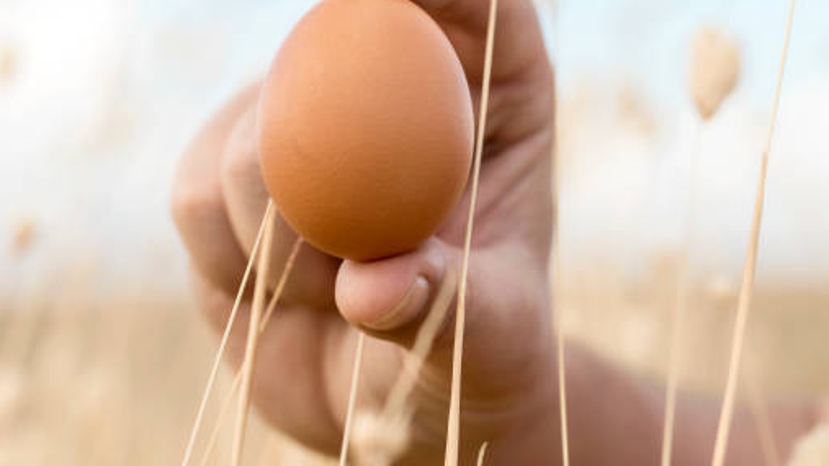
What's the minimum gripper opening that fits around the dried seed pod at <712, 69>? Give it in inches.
Maybe 0.4 in.
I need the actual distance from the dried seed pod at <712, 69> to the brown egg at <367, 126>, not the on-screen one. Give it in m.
roughly 0.077 m
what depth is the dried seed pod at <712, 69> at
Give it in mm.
It's roughly 309 mm from the lens.
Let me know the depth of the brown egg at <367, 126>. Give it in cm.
Estimated at 29.8 cm.
